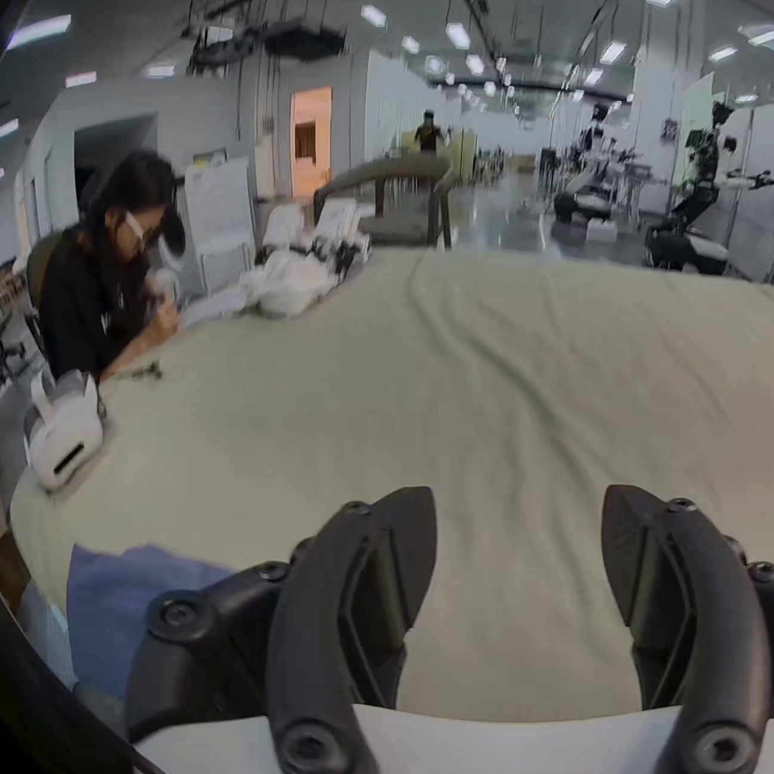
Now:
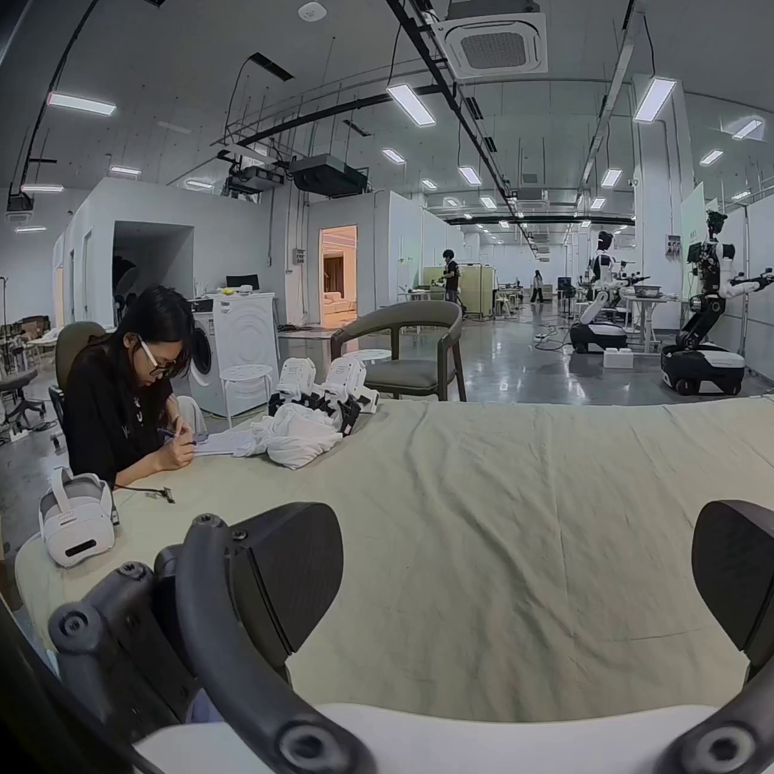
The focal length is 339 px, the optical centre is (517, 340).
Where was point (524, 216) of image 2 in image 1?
[512, 82]
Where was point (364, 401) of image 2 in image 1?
[356, 249]
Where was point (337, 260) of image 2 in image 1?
[309, 126]
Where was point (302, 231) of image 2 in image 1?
[272, 99]
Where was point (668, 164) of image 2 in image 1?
[676, 50]
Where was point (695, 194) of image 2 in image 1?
[702, 84]
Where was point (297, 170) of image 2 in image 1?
[269, 36]
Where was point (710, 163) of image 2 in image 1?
[721, 60]
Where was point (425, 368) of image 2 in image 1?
[414, 220]
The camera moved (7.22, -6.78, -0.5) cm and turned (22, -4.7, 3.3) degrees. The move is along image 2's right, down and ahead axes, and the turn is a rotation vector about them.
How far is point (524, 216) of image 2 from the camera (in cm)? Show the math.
Match in image 1: (512, 82)
Lens distortion: too large to triangulate
Depth by eye ≈ 769.0 cm
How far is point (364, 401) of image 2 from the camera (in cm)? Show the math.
Match in image 1: (356, 249)
Lens distortion: too large to triangulate
Depth by eye ≈ 96.6 cm
